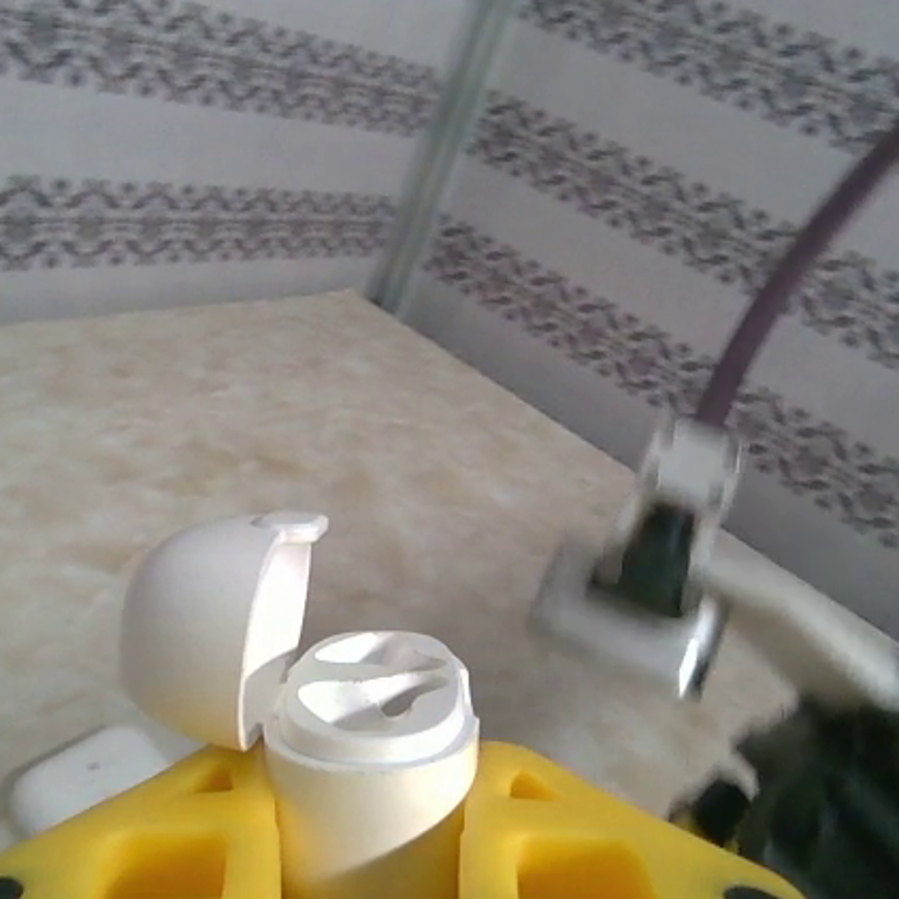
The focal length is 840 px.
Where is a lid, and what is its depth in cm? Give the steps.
Location: (216, 597)
Edge pixels: (184, 733), (237, 517)
Size in pixels = √((237 - 184)² + (733 - 517)²) = 222 px
Physical size ≈ 2.2 cm
Depth = focal length × physical size / size in pixels = 840 × 2.2 / 222 = 8.3 cm
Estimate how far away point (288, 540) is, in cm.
8.7
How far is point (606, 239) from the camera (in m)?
0.817
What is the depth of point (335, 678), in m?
0.083
